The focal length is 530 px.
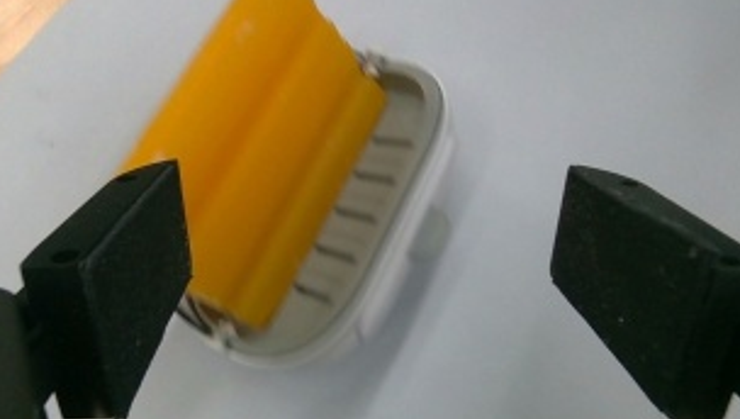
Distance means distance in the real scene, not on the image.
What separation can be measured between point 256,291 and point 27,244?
0.438 feet

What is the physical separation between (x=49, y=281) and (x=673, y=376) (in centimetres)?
8.9

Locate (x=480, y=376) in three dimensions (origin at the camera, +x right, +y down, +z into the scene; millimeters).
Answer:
(45, 68, 219)

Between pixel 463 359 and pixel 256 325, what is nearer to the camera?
pixel 256 325

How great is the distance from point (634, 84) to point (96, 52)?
0.28 meters

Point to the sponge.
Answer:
(264, 193)

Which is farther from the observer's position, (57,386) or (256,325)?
(256,325)

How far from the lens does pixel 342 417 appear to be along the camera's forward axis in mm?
214

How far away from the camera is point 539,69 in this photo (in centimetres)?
26.5

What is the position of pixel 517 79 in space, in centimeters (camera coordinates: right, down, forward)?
(7.1, -6.4, 26.4)

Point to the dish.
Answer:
(405, 247)

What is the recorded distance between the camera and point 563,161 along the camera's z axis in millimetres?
249

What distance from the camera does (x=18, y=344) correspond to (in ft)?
0.20

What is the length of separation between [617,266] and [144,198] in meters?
0.08

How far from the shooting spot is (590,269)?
0.10 meters

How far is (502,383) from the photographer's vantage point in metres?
0.22

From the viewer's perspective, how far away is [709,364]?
0.259 ft

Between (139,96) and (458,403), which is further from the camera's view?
(139,96)

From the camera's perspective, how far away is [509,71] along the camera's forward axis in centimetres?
26.5
